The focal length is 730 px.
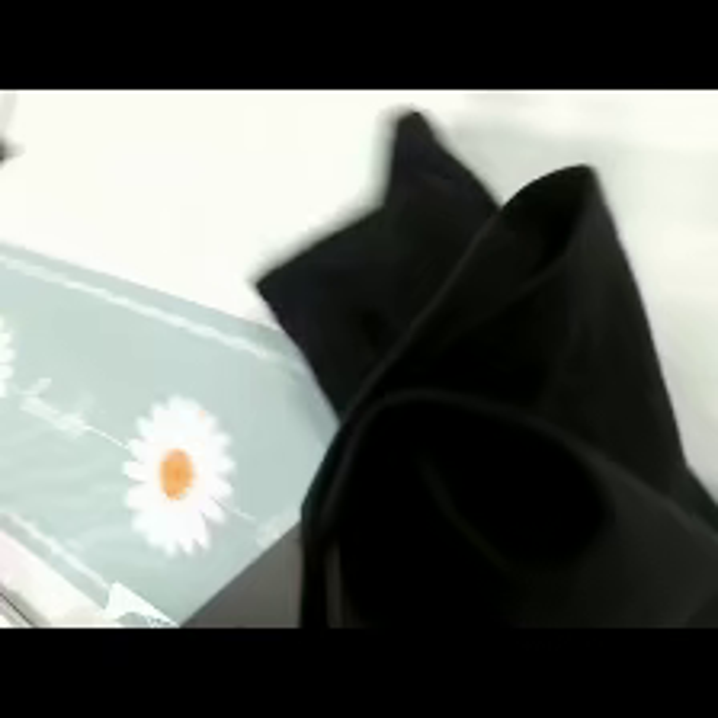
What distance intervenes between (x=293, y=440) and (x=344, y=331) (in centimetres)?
9.1

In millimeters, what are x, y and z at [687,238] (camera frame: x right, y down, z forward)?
(195, -83, 382)

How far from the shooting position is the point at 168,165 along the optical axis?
62.0cm

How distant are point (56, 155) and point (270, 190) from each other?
0.951 feet

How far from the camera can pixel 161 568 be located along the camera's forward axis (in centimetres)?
58.4

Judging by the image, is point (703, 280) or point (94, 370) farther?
point (94, 370)

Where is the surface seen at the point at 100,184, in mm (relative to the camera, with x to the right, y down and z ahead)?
(-193, -197, 673)

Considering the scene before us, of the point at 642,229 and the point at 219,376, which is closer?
the point at 642,229

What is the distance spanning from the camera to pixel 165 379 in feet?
1.97

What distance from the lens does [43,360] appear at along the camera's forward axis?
70.0 centimetres

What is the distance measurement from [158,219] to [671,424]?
432 mm

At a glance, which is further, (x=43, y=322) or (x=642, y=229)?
(x=43, y=322)

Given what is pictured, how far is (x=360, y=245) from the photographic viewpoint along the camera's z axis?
48.8cm

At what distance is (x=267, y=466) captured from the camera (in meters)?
0.53

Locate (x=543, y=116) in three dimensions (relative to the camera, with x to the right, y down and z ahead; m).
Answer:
(0.135, -0.165, 0.430)

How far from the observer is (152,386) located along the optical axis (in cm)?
60.9

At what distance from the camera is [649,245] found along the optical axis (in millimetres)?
393

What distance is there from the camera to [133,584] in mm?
600

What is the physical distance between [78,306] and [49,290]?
0.163ft

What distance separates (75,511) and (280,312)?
0.28m

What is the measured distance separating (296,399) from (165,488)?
0.15 metres
